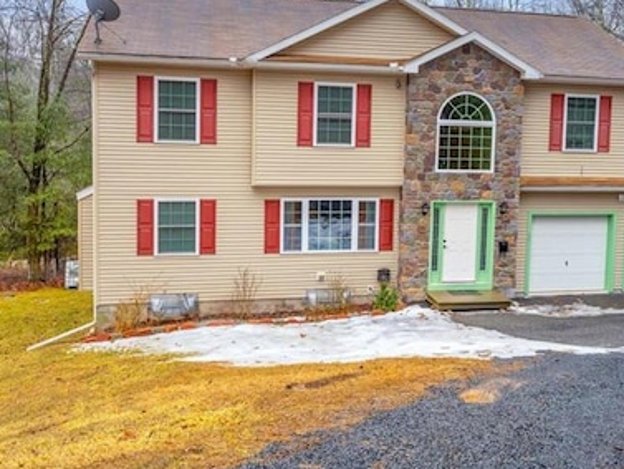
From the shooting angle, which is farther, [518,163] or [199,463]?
[518,163]

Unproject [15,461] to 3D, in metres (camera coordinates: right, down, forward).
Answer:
(-2.73, 2.09, 6.52)

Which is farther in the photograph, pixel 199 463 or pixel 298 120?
pixel 298 120

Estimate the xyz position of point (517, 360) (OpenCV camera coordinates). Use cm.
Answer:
(294, 180, 906)

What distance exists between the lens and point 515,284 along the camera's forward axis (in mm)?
14110

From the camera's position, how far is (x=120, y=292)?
43.4ft

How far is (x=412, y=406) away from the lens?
7.13 m

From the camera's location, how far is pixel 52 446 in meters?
6.91

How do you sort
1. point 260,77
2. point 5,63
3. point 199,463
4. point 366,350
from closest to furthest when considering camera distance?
point 199,463 → point 366,350 → point 260,77 → point 5,63

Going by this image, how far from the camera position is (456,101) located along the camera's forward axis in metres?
13.3

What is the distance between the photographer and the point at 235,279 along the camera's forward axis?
13525mm

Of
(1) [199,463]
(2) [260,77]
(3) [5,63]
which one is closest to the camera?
(1) [199,463]

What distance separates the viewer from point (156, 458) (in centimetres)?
614

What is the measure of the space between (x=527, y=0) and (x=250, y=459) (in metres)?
29.5

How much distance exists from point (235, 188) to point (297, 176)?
1.26 meters

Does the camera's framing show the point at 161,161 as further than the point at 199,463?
Yes

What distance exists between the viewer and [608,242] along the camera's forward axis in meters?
14.3

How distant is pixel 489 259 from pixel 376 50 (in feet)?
16.8

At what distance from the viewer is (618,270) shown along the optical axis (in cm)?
1438

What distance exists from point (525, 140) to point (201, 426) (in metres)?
9.99

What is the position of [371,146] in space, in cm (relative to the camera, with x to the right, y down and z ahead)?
(125, -183, 1323)

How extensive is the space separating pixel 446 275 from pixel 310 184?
3575mm

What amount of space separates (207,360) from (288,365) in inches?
56.1
